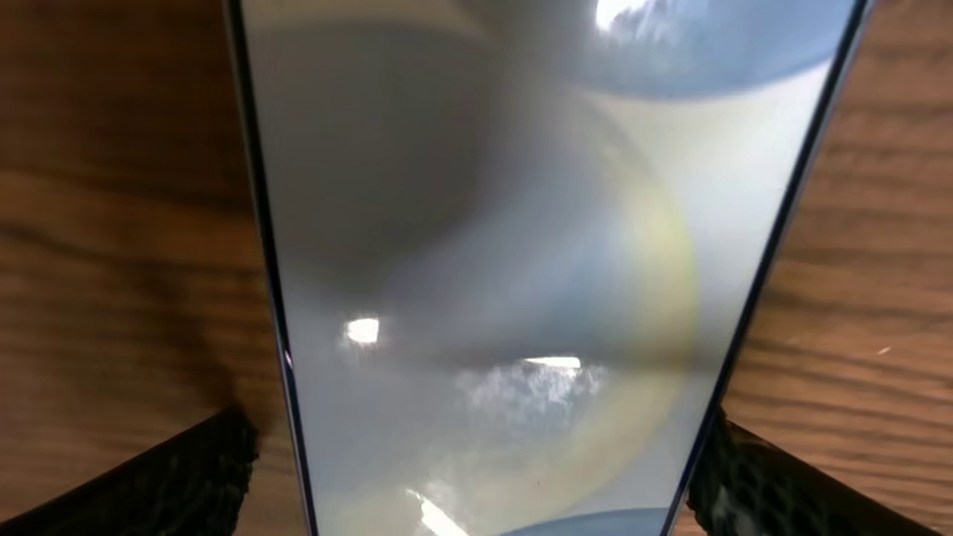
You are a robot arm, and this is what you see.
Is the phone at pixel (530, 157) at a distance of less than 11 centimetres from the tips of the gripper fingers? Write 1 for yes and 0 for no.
1
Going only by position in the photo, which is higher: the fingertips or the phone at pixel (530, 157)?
the phone at pixel (530, 157)
